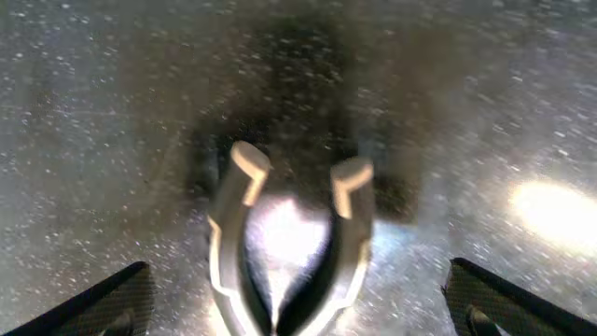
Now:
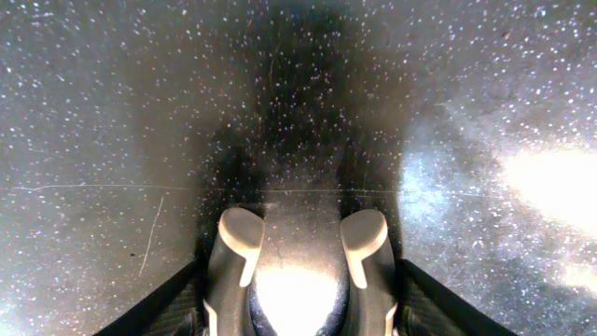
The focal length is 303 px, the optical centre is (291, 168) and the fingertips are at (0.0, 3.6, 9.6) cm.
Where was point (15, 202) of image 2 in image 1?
[51, 123]
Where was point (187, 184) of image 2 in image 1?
[201, 122]
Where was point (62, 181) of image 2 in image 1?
[94, 108]
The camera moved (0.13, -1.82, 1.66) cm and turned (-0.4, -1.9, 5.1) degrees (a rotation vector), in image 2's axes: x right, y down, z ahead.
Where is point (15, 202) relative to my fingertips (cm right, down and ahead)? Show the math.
Same point in image 1: (51, 123)
Lens distortion: small
Corrected for the turn = (51, 123) rotated by (0.4, 1.9, -5.1) degrees = (64, 143)
Shift in y = 143 - 202 = -59 px
Pixels from centre = 143 - 168 = -25 px
Depth = (focal length * move down - pixels from centre * move ahead) / shift = (303 * (-1.82) - (-25) * 1.66) / (-59) = (-551.46 - (-41.5)) / (-59) = -509.96 / (-59) = 8.6 cm
Right of the camera = (x - centre x) * depth / focal length = (15 - 291) * 8.6 / 303 = -7.8 cm
Down from the camera = (y - centre y) * depth / focal length = (202 - 168) * 8.6 / 303 = 1.0 cm
Offset = (right, down, depth) - fingertips = (-7.8, 1.0, 8.6) - (0.0, 3.6, 9.6) = (-7.8, -2.6, -1.0) cm
If I closed now, would that point be between the fingertips? no
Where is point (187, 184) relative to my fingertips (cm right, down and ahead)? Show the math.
Same point in image 1: (201, 122)
Lens distortion: small
Corrected for the turn = (201, 122) rotated by (0.4, 1.9, -5.1) degrees = (208, 128)
Shift in y = 128 - 184 = -56 px
Pixels from centre = 128 - 168 = -40 px
Depth = (focal length * move down - pixels from centre * move ahead) / shift = (303 * (-1.82) - (-40) * 1.66) / (-56) = (-551.46 - (-66.4)) / (-56) = -485.06 / (-56) = 8.7 cm
Right of the camera = (x - centre x) * depth / focal length = (187 - 291) * 8.7 / 303 = -3.0 cm
Down from the camera = (y - centre y) * depth / focal length = (184 - 168) * 8.7 / 303 = 0.5 cm
Offset = (right, down, depth) - fingertips = (-3.0, 0.5, 8.7) - (0.0, 3.6, 9.6) = (-3.0, -3.1, -0.9) cm
If I closed now, would that point be between the fingertips? no
